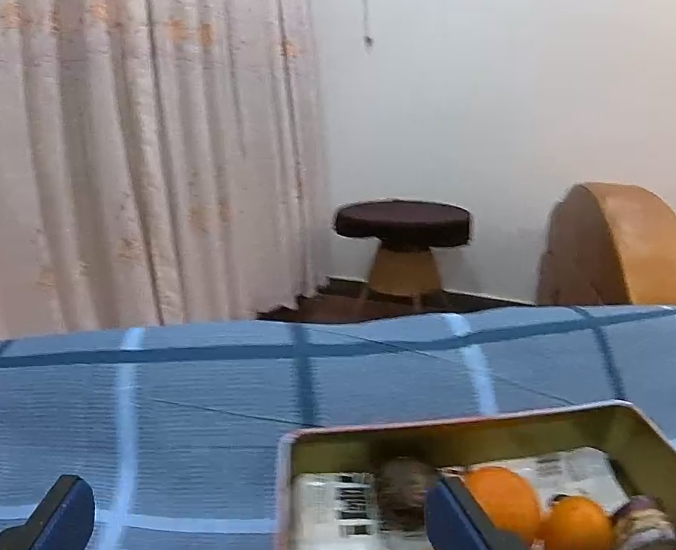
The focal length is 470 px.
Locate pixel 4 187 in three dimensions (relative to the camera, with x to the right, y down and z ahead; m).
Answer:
(-0.773, -0.245, 0.902)

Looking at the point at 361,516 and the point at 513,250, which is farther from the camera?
the point at 513,250

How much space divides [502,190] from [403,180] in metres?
0.525

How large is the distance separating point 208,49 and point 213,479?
5.595ft

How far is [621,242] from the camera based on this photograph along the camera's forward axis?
103.5 cm

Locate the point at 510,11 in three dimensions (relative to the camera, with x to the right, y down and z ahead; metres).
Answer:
(0.904, -1.335, 1.966)

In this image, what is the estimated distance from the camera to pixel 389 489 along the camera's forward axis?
19.3cm

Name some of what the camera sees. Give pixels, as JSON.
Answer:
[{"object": "tin", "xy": [668, 479]}]

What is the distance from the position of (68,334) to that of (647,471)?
1.215 feet

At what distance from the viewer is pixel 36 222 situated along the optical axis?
976 mm

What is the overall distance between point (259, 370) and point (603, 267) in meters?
1.161

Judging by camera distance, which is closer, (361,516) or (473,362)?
(361,516)

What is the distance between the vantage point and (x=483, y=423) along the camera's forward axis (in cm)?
21.6

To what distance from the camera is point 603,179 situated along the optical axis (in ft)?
6.828

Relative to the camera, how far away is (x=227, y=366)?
0.260m

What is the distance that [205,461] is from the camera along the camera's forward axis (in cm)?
22.8

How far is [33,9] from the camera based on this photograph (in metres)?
0.889
